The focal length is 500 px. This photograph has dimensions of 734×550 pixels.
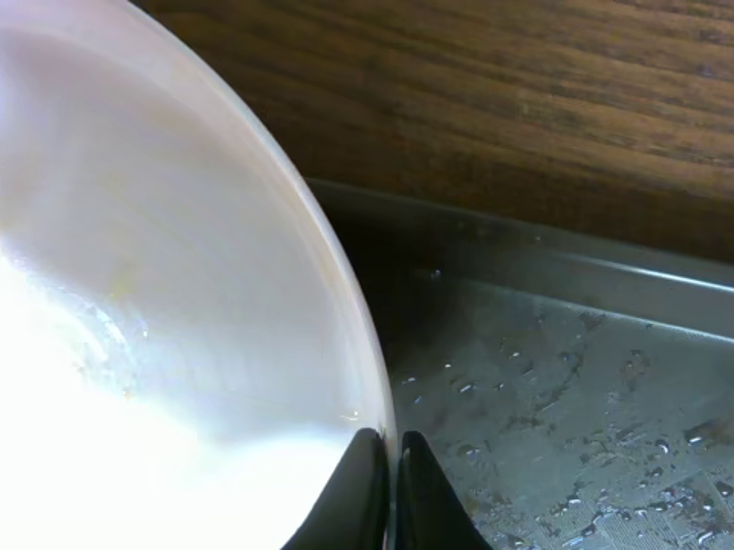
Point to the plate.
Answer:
[89, 307]

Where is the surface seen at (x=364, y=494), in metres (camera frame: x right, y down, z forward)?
(0.000, 0.030, 0.068)

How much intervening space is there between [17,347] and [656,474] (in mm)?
163

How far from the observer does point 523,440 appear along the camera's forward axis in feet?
0.37

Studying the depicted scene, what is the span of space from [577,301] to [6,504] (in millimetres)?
163

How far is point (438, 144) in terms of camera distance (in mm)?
112

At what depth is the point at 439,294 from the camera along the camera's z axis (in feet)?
0.38

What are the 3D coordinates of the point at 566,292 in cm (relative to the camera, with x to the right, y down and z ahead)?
(4.4, 0.4, 10.8)

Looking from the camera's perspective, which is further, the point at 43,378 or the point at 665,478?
the point at 43,378

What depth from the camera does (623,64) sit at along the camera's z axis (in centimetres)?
10.3

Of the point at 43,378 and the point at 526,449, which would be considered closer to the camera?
the point at 526,449

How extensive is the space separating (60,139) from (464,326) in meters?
0.11

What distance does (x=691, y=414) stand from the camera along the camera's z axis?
0.346 feet

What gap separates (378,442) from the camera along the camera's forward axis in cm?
8.7

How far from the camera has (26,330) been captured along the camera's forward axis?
5.29 inches

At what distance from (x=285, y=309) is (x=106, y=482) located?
0.07 m

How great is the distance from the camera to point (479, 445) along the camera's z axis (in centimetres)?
11.5
